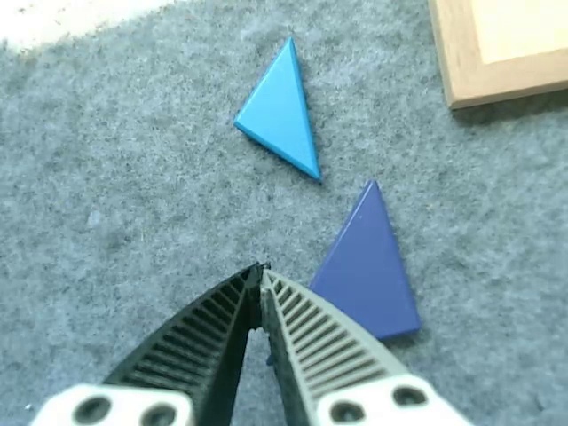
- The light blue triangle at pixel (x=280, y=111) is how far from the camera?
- 12.8cm
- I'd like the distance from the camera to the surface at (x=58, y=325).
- 15.0cm
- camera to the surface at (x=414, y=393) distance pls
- 7.4cm
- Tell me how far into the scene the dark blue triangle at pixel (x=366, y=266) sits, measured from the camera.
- 12.0cm
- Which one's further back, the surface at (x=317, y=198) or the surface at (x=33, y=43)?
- The surface at (x=33, y=43)
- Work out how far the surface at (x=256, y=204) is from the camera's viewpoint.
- 13.7cm
